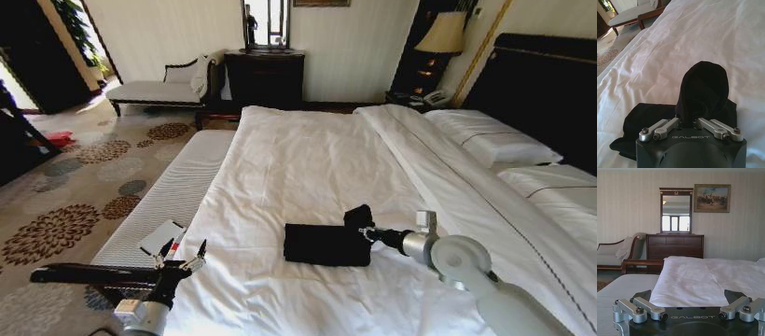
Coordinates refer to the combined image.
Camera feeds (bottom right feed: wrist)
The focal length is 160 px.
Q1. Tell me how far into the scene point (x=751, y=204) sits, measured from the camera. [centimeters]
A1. 362 centimeters

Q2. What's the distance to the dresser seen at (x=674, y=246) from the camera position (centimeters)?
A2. 324 centimeters

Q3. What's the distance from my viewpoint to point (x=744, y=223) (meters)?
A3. 3.66 meters

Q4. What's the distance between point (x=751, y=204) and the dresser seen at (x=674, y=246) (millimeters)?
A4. 1998 millimeters

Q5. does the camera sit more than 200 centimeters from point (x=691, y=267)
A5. no

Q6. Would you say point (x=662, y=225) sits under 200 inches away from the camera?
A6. yes

